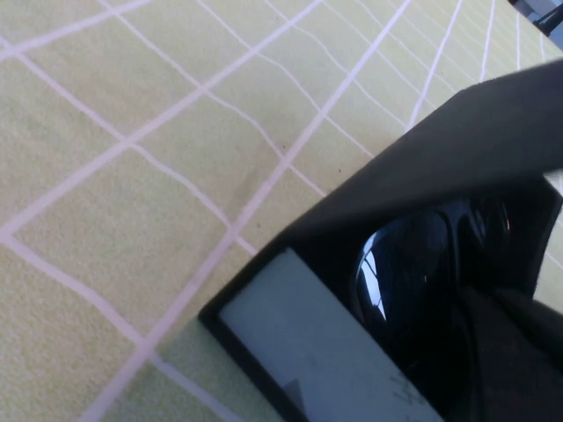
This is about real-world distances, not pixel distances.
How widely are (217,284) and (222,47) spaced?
11.1 centimetres

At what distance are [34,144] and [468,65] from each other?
1.112 feet

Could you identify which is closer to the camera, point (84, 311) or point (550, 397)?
point (550, 397)

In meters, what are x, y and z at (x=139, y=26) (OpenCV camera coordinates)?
(-0.049, -0.068, 0.188)

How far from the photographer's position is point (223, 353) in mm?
130

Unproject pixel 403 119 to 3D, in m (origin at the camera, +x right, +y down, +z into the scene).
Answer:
(0.064, -0.051, 0.273)

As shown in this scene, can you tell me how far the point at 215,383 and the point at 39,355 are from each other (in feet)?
0.129

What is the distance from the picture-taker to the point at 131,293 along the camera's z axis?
124 millimetres

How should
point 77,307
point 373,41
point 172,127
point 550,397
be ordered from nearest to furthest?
point 550,397 < point 77,307 < point 172,127 < point 373,41

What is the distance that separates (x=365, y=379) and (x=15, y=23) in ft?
0.451

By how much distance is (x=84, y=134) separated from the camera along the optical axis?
0.474ft

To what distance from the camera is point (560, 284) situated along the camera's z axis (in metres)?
0.258

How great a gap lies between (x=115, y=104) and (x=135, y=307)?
6.7cm

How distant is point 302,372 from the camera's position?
12.3 cm

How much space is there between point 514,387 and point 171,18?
17.8 centimetres

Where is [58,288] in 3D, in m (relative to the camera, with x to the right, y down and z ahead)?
(-0.047, 0.015, 0.114)

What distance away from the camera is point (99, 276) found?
121 mm

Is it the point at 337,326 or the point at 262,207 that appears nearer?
the point at 337,326

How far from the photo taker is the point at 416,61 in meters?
0.334

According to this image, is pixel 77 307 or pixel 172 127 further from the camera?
pixel 172 127

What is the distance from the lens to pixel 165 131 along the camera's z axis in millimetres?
163

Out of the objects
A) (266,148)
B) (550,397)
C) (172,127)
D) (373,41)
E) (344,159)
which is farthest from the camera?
(373,41)

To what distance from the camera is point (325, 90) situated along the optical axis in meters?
0.240
